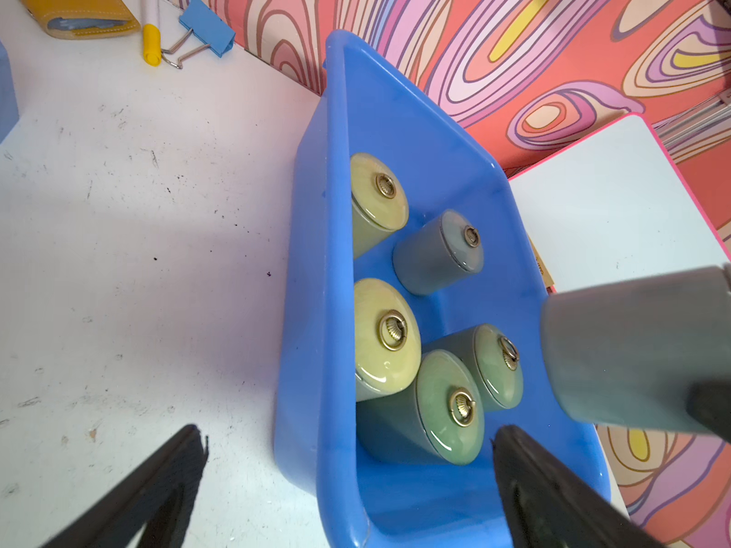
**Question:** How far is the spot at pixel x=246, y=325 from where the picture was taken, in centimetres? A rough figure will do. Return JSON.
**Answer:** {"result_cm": 25}

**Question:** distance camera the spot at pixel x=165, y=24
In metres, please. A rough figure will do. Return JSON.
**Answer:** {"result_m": 0.31}

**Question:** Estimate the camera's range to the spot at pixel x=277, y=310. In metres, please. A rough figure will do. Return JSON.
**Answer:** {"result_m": 0.27}

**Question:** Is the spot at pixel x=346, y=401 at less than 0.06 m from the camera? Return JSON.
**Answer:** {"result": false}

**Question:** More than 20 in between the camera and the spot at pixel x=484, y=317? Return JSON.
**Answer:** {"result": false}

